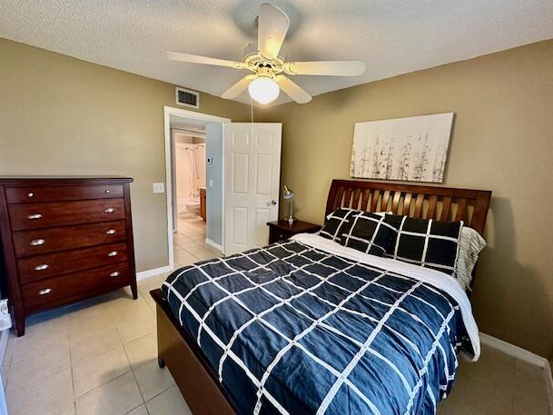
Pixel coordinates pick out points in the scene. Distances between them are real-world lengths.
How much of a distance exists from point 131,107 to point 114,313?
2115 mm

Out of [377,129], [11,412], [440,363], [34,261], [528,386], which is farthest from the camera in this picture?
[377,129]

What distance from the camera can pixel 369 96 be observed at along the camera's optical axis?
8.24 feet

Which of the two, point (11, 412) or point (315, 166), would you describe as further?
point (315, 166)

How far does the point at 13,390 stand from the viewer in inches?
56.5

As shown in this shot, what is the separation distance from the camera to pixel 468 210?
1.97 meters

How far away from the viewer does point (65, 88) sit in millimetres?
2146

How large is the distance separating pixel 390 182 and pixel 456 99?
0.87m

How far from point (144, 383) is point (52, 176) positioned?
1.89 m

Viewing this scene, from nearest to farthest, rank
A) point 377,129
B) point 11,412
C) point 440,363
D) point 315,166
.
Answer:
point 440,363 < point 11,412 < point 377,129 < point 315,166

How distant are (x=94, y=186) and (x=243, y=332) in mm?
1941

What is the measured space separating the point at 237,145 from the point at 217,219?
1.35 metres

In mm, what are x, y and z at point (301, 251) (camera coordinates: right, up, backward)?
(223, -378, -2039)

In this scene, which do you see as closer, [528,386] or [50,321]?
[528,386]

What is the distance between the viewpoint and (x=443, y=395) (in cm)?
121

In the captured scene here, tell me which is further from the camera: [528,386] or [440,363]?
[528,386]

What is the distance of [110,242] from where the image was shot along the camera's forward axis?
223 cm

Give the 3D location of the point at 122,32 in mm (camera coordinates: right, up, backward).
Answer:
(-1156, 1315, -1737)

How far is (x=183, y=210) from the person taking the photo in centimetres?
722

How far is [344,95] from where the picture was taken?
8.89 feet

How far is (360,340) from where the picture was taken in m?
0.97

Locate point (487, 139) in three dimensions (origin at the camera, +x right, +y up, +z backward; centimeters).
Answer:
(169, 55, -186)

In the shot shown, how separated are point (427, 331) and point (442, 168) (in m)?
1.54
